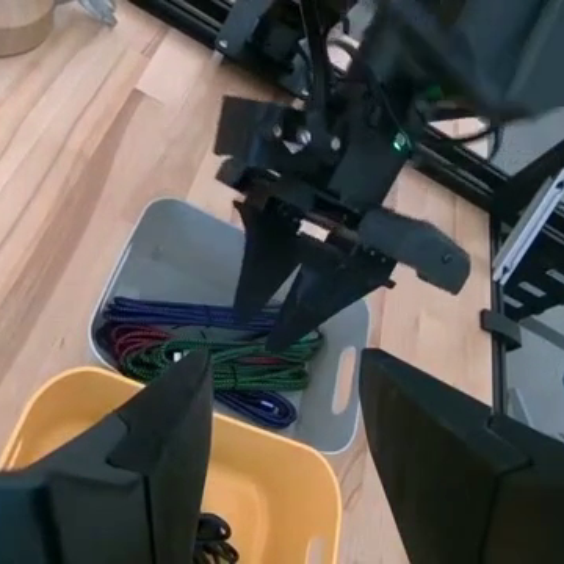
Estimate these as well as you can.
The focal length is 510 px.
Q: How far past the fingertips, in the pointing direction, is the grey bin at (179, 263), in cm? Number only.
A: 31.3
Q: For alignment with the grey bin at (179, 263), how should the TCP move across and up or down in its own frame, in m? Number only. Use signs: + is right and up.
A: -0.066, -0.073
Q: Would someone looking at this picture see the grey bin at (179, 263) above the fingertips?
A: yes
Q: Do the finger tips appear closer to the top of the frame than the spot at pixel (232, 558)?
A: yes
